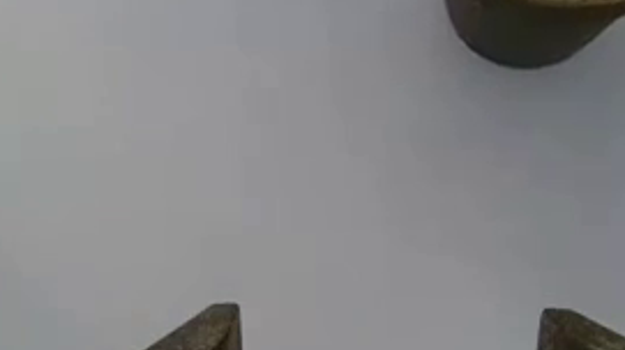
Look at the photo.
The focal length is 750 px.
Distance from the point at <162, 10> to the point at <418, 72>?
A. 14 cm
B. 6 cm
C. 9 cm
D. 22 cm
A. 14 cm
Not the pixel distance, the real one: how far is the point at <464, 88> from the point at <3, 157>?
A. 24 cm
B. 46 cm
C. 7 cm
D. 13 cm
A. 24 cm
The point at <570, 291> — depth?
A. 35 cm
B. 16 cm
A. 35 cm
Straight-line distance, the point at <1, 337> to the point at <148, 275>?
A. 8 cm
B. 17 cm
C. 35 cm
D. 76 cm
A. 8 cm
